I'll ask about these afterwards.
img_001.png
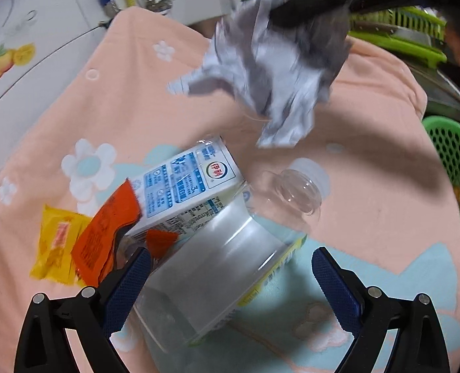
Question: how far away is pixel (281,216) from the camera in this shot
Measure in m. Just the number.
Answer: 0.166

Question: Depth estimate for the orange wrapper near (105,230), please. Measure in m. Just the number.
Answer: 0.146

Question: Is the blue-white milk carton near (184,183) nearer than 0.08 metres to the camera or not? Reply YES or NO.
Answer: NO

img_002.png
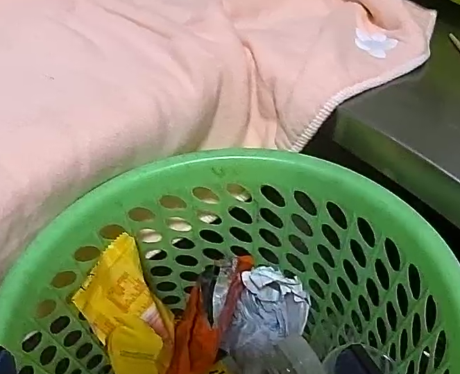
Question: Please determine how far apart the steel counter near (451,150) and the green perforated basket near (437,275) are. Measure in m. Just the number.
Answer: 0.078

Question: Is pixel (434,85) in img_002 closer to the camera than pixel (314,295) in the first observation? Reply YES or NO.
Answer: NO

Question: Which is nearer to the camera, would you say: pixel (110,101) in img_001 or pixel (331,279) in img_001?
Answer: pixel (331,279) in img_001

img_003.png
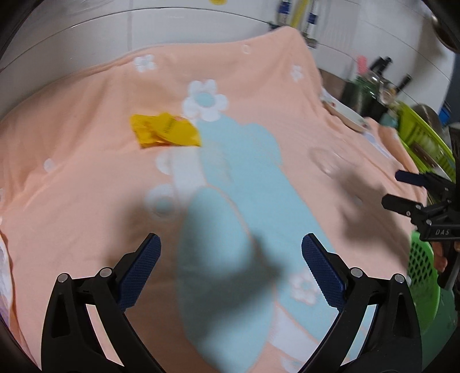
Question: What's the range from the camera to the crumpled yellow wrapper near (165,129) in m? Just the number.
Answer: 0.215

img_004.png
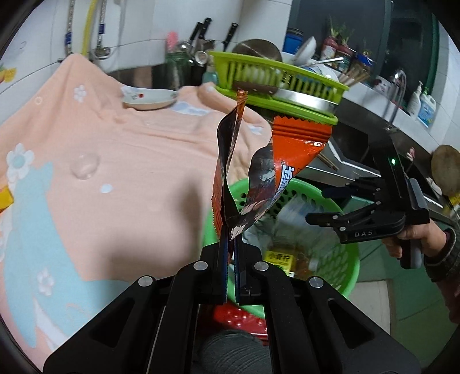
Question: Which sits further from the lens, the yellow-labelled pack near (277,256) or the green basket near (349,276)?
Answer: yellow-labelled pack

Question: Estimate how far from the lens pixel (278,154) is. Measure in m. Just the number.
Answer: 0.095

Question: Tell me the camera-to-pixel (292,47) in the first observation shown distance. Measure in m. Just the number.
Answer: 0.107

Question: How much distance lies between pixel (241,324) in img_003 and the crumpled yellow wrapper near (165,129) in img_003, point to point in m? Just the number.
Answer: 0.236

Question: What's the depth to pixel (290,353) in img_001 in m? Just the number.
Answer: 0.099

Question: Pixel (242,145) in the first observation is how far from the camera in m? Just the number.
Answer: 0.229

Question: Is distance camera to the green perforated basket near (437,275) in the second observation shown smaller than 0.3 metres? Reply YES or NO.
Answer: YES

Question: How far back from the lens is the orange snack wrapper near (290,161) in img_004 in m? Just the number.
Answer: 0.096

